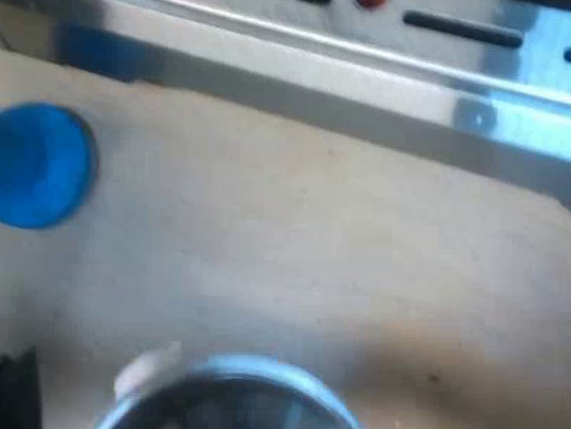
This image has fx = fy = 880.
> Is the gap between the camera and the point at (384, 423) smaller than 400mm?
Yep.
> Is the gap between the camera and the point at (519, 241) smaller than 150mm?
Nope.
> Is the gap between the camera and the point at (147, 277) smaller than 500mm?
Yep.
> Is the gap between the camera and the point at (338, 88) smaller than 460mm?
Yep.
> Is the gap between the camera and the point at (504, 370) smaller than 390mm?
Yep.
